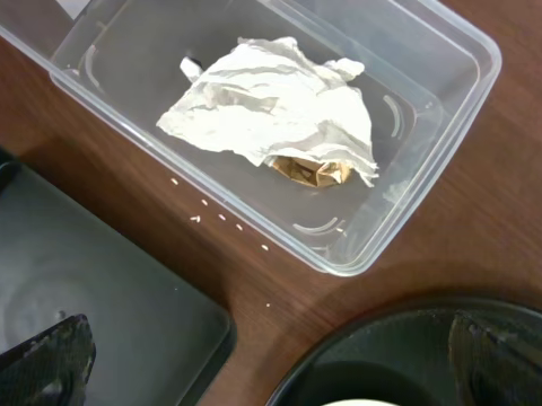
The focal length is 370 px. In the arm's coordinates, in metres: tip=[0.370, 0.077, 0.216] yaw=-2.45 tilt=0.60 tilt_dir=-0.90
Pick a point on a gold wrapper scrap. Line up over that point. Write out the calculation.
Gold wrapper scrap: pixel (316, 175)
Spot straight below the gripper: (268, 281)
Offset right in the image ~ 0.038 m
Offset up in the image ~ 0.087 m
Image right, in the arm's axes = (cos(yaw), sin(yaw)) = (cos(-2.45), sin(-2.45)) = (-0.770, -0.638)
Image up, in the arm's axes = (-sin(yaw), cos(yaw)) = (0.638, -0.770)
Move = offset right * image right + offset up * image up = 0.038 * (-0.770, -0.638) + 0.087 * (0.638, -0.770) = (0.026, -0.091) m
Target = tip + move = (0.370, 0.077) + (0.026, -0.091) = (0.396, -0.014) m
Length of the move = sqrt(0.026**2 + (-0.091)**2) = 0.095 m
Lined up already (within 0.02 m)? 0.095 >= 0.02, so no
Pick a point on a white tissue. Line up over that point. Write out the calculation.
White tissue: pixel (271, 106)
Spot straight below the gripper: (268, 281)
Offset right in the image ~ 0.000 m
Offset up in the image ~ 0.139 m
Image right, in the arm's axes = (cos(yaw), sin(yaw)) = (cos(-2.45), sin(-2.45)) = (-0.770, -0.638)
Image up, in the arm's axes = (-sin(yaw), cos(yaw)) = (0.638, -0.770)
Move = offset right * image right + offset up * image up = 0.000 * (-0.770, -0.638) + 0.139 * (0.638, -0.770) = (0.089, -0.107) m
Target = tip + move = (0.370, 0.077) + (0.089, -0.107) = (0.459, -0.030) m
Length of the move = sqrt(0.089**2 + (-0.107)**2) = 0.139 m
Lined up already (within 0.02 m)? 0.139 >= 0.02, so no
